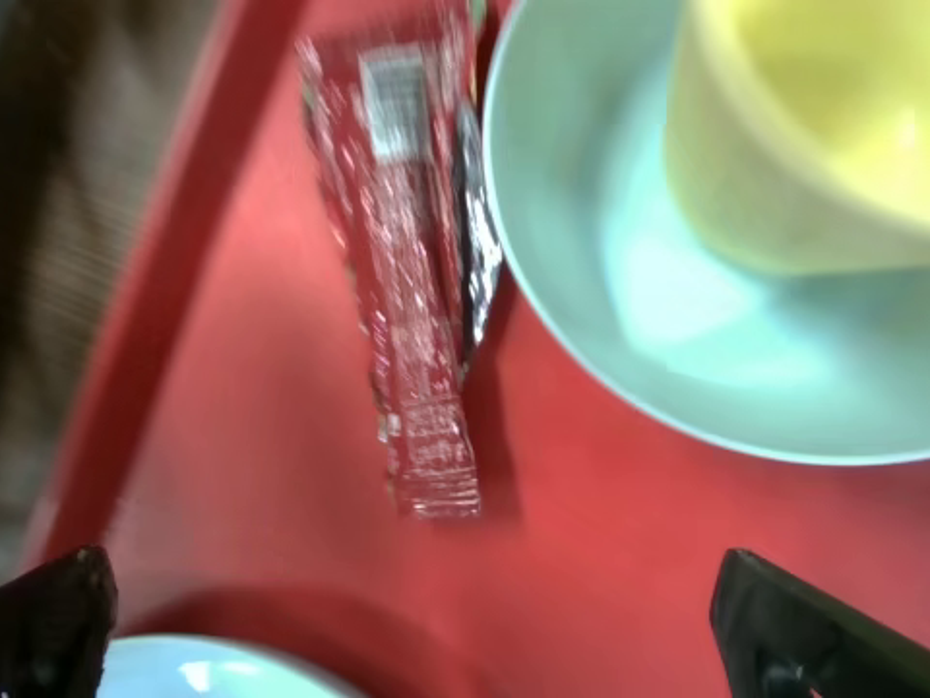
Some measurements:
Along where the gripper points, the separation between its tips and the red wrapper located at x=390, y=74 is 11 centimetres.
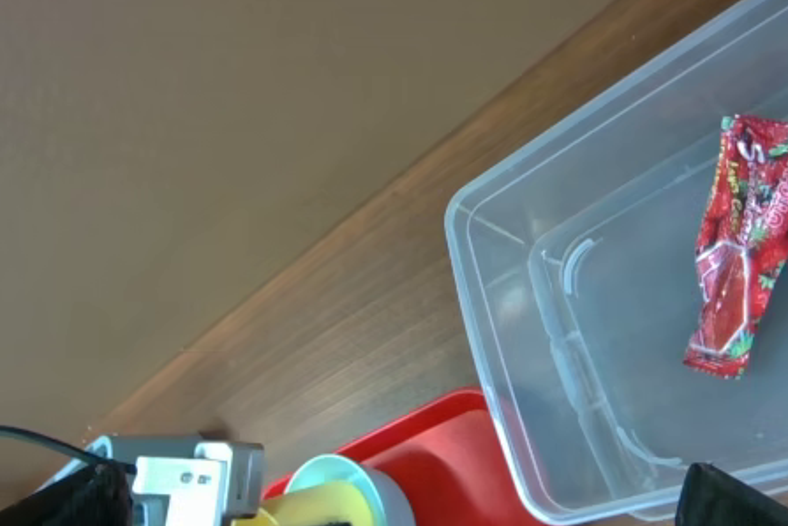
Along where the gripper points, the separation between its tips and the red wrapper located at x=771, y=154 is 22 centimetres.
